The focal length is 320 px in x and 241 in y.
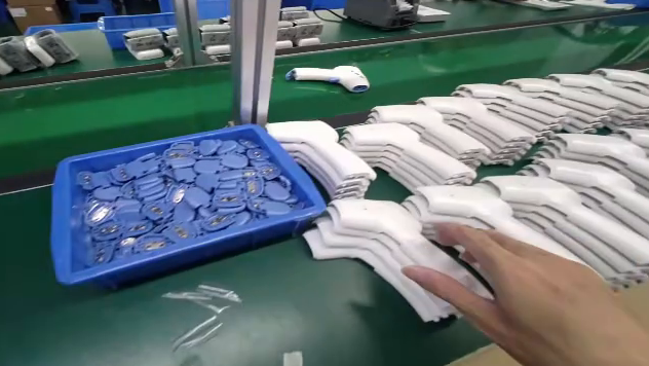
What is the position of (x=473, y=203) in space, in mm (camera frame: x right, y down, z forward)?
(143, 22, 383)

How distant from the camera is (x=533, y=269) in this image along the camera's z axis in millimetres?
245

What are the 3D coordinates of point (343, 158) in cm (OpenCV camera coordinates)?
(2.0, -4.2, 39.9)

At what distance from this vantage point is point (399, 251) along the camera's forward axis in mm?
354

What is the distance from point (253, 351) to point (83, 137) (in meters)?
0.627

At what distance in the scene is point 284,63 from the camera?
938 millimetres

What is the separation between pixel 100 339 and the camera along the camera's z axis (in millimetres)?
272

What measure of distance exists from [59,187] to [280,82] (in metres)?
0.514

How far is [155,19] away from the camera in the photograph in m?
0.687

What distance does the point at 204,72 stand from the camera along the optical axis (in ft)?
2.134

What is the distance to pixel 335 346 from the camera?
33.1 cm

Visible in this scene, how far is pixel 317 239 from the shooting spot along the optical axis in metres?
0.366

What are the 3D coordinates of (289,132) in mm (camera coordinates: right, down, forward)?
(-46, -91, 426)

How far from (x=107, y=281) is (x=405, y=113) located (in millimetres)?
460

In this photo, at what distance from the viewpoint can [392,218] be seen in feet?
1.194

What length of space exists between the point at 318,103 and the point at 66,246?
546 mm
